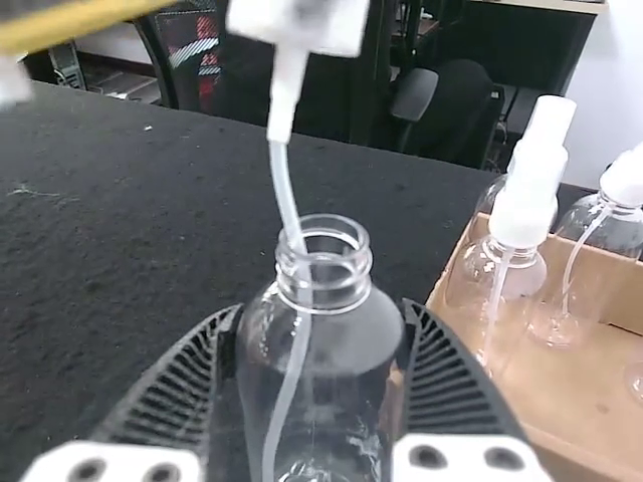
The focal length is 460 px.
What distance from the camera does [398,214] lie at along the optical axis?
1.159ft

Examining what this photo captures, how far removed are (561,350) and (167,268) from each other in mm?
257

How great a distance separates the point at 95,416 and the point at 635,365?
297mm

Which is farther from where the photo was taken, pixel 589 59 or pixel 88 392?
pixel 589 59

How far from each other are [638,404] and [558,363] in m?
0.043

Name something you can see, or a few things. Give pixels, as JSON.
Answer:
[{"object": "uncapped bottle", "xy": [324, 263]}]

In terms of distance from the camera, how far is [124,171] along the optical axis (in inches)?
16.28

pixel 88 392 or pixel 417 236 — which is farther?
pixel 417 236

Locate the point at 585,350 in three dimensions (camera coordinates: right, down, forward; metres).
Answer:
(0.159, 0.067, 0.270)

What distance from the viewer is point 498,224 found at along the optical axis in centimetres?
18.8

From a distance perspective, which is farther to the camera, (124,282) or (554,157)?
(124,282)

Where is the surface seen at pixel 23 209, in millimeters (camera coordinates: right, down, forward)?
(-236, -22, 371)

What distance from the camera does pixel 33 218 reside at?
362mm

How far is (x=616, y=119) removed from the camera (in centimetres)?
147.2

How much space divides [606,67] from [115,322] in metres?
1.650

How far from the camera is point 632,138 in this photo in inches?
57.50

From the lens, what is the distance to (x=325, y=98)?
0.795m

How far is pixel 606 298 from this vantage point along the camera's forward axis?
26.3cm
